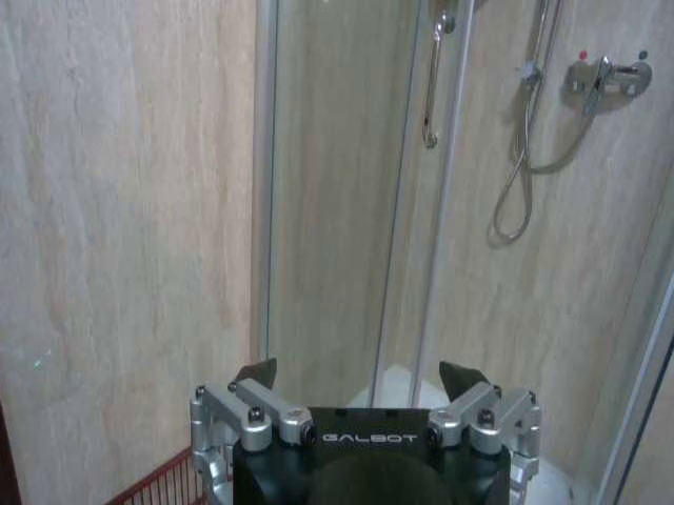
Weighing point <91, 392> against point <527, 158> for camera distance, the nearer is point <91, 392>.
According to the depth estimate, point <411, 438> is 0.133 metres from the camera.
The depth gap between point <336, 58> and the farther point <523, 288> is 0.514 metres.
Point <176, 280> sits 0.697 metres from the camera.
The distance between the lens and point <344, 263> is 0.676 metres.
